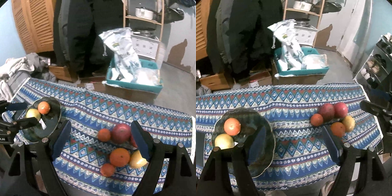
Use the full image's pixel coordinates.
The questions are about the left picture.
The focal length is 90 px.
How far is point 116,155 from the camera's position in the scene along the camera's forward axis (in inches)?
9.56

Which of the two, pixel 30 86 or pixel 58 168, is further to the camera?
pixel 30 86

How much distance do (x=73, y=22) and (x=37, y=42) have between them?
2.020 ft

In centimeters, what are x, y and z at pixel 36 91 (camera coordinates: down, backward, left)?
(-3.9, -51.5, 40.5)

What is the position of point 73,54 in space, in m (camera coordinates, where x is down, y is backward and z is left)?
(-0.289, -0.562, 0.167)

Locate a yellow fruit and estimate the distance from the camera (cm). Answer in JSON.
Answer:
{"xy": [136, 161], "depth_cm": 21.5}

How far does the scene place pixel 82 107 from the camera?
0.386 m

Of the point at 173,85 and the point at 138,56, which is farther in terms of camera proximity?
the point at 173,85

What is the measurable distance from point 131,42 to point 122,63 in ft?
0.572

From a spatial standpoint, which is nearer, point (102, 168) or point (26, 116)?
point (102, 168)

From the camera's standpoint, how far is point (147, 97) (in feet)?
1.777

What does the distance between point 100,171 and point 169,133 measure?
1.032ft

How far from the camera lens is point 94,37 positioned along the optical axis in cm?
52.8

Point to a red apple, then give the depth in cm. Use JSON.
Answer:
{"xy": [121, 133], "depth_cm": 27.9}

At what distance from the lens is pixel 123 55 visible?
1.638ft

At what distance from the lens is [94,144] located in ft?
1.021

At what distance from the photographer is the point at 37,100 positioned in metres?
0.420

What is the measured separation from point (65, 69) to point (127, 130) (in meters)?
0.860

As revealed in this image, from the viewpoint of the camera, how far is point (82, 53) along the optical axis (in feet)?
1.913
